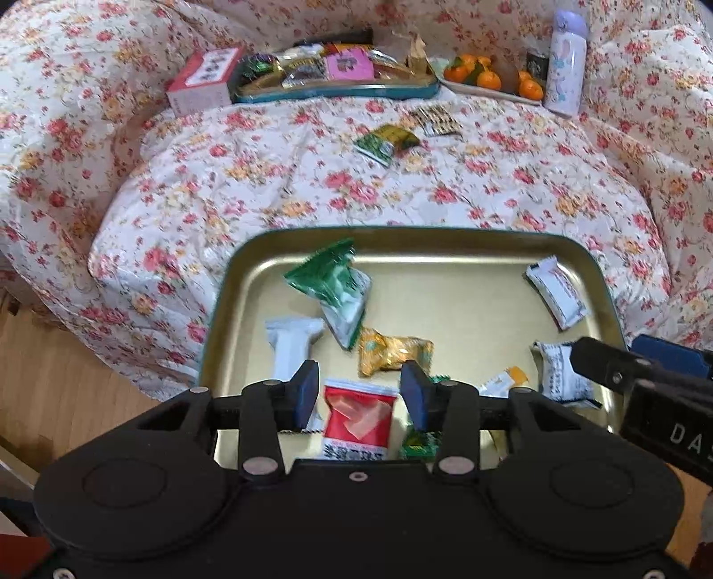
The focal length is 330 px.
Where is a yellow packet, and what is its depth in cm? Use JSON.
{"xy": [392, 351], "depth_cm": 22.3}
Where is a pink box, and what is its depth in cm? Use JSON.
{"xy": [203, 82], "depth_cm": 37.2}
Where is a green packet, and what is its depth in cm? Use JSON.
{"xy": [332, 278], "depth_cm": 23.9}
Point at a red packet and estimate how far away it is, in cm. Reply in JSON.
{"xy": [358, 411], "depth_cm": 20.0}
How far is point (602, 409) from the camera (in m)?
0.201
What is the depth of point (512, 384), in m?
0.207
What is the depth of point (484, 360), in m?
0.231
